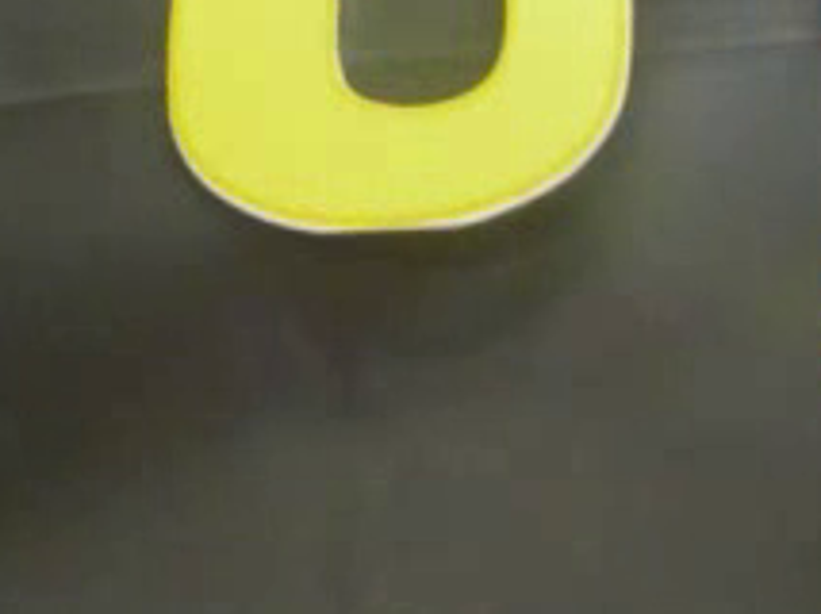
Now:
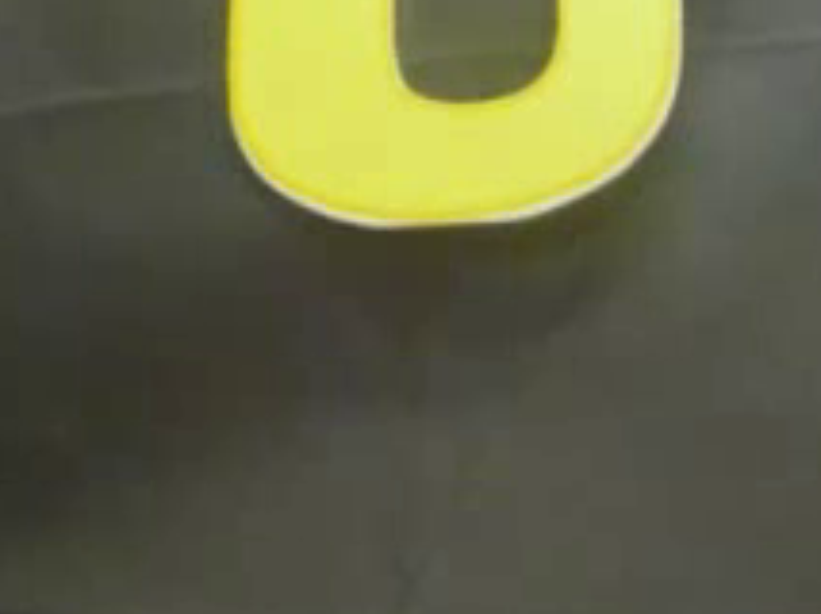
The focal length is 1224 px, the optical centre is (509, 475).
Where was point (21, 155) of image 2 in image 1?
out of view
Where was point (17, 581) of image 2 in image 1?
out of view
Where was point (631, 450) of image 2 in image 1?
[575, 462]
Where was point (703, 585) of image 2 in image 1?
[649, 600]
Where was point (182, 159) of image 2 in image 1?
[120, 161]
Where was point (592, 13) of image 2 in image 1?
[541, 14]
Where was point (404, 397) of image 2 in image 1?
[343, 406]
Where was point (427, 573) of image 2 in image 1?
[366, 588]
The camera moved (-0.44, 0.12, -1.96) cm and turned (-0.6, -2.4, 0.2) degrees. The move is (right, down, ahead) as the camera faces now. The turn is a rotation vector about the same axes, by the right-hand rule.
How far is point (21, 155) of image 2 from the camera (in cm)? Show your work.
Same point in image 1: out of view, so can't triangulate
Depth by eye ≈ 83.6 cm
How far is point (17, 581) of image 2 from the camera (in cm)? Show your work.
Same point in image 1: out of view, so can't triangulate
Depth by eye ≈ 85.4 cm
